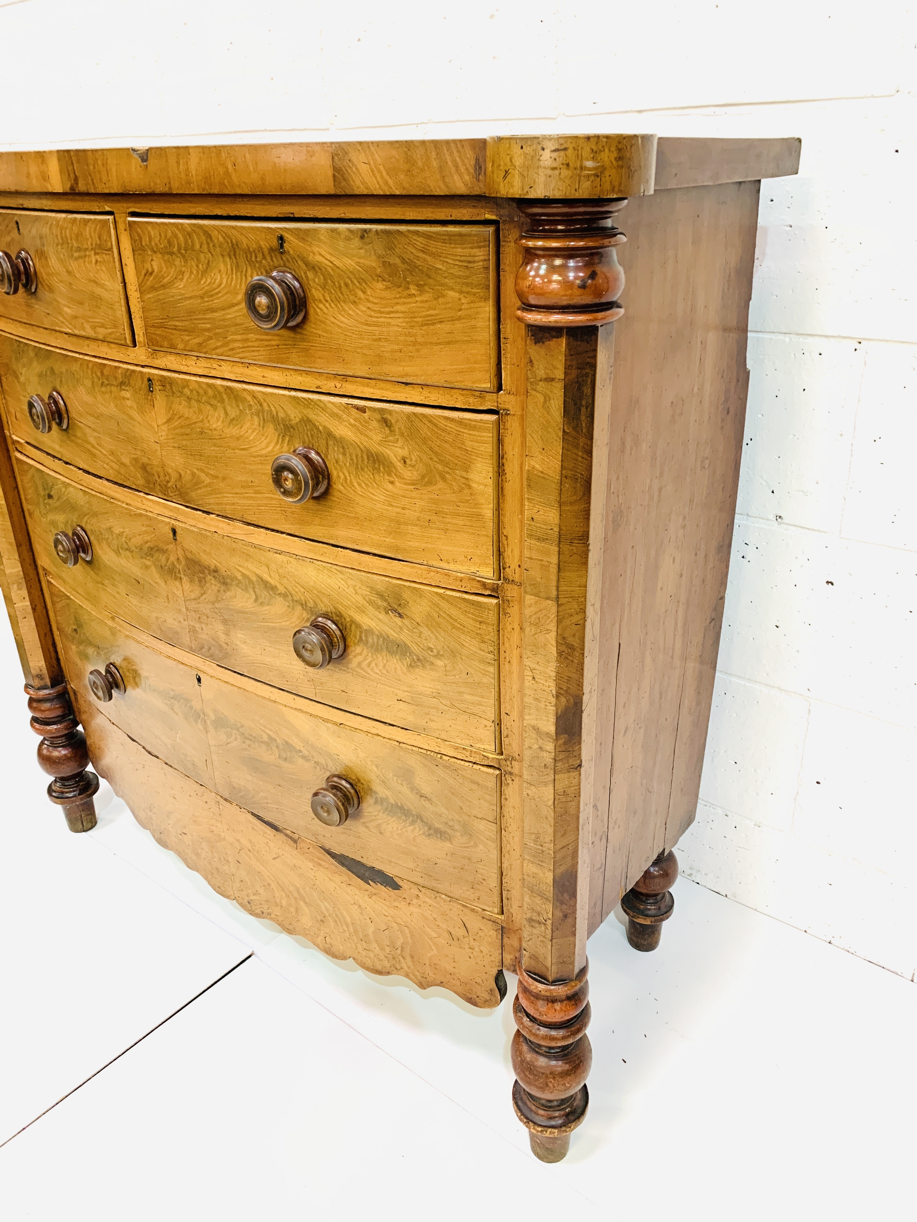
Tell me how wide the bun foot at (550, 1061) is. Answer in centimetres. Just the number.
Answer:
9.8
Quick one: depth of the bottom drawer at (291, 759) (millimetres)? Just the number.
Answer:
1837
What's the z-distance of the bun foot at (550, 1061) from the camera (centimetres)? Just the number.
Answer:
173.6
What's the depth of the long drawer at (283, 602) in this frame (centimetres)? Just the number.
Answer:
174.3
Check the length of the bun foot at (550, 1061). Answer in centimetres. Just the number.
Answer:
23.0
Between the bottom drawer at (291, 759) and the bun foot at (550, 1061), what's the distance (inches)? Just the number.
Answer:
20.6
